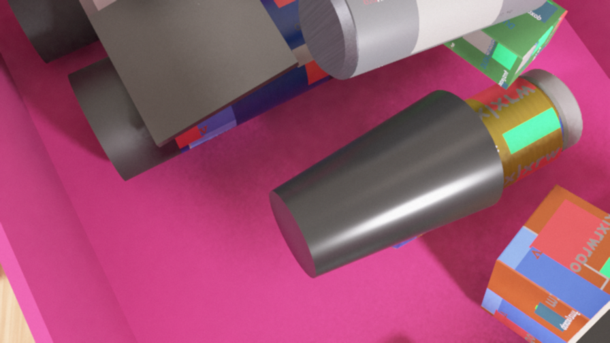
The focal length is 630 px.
1. Quick check: how far is the cup at x=390, y=185 from the tile at x=190, y=56? A rough figure will do. Write numbers in words.
Fifteen centimetres.
2. Would you say the tile at x=190, y=56 or point x=53, y=274 is farther from the camera?
The tile at x=190, y=56.
3. What depth does the camera see point x=474, y=116 at? A rough figure will do. Write numbers in words.
Thirty-two centimetres.
4. How far is point x=559, y=143 from me, looking through this camera? A rough figure will do. Write numbers in words.
Forty centimetres.
